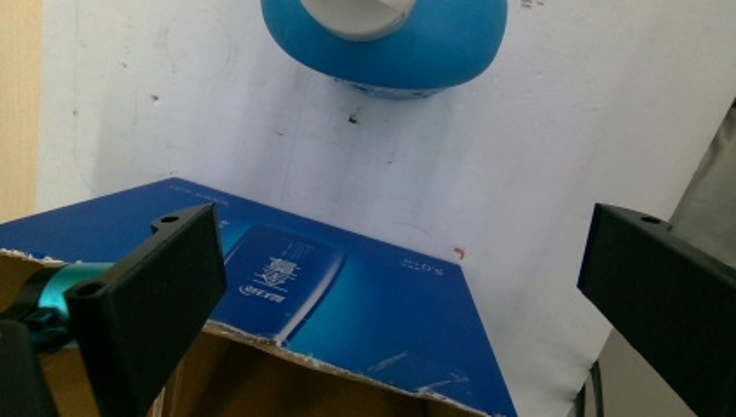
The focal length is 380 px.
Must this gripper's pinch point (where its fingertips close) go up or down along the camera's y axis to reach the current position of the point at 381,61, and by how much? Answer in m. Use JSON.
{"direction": "up", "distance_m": 0.053}

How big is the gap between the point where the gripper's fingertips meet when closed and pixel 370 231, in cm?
19.2

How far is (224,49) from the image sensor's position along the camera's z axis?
278 millimetres

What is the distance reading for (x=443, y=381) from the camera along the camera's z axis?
16.1 cm

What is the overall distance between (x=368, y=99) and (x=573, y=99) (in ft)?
0.484

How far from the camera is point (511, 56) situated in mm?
264

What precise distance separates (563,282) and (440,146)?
15.1 centimetres

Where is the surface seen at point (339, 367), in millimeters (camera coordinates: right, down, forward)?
(-11, 63, 149)

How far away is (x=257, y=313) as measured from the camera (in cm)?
16.5

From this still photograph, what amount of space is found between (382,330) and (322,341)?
35mm

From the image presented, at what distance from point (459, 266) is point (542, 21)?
187mm

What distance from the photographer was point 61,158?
1.015ft

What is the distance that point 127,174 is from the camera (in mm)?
308

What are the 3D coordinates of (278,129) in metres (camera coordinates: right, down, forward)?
(-0.069, -0.061, 0.290)

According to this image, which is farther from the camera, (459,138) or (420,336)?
(459,138)

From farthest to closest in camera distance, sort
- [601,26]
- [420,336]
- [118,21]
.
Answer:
[118,21], [601,26], [420,336]

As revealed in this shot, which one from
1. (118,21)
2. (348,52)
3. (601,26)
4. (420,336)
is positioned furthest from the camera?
(118,21)

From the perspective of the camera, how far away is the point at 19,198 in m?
0.340

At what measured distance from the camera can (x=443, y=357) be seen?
0.583ft

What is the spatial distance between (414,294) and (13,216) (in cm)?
37.6

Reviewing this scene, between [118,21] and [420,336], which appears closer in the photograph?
[420,336]

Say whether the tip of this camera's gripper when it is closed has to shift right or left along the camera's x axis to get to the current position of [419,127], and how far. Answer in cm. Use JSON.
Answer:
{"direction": "right", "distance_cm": 2.8}

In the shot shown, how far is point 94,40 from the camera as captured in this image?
283mm

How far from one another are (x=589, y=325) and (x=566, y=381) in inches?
2.22

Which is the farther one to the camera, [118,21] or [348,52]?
[118,21]

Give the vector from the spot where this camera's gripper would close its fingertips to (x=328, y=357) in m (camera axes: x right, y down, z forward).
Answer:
(-0.026, 0.053, 0.040)

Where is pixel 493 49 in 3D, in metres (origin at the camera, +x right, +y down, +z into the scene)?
(0.044, -0.056, 0.132)
